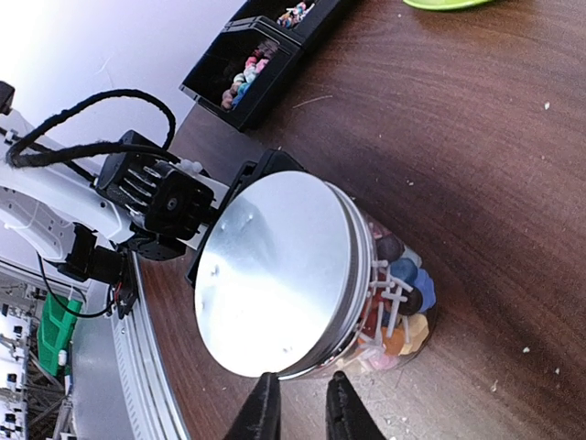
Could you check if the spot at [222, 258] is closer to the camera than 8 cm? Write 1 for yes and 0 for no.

0

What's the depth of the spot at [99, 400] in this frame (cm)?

Somewhere near 43.5 cm.

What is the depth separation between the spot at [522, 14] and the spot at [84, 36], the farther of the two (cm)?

The gap is 27.3 cm.

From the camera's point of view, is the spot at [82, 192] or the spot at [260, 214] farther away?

The spot at [82, 192] is farther.

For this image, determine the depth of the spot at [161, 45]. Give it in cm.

Maybe 54.3 cm.

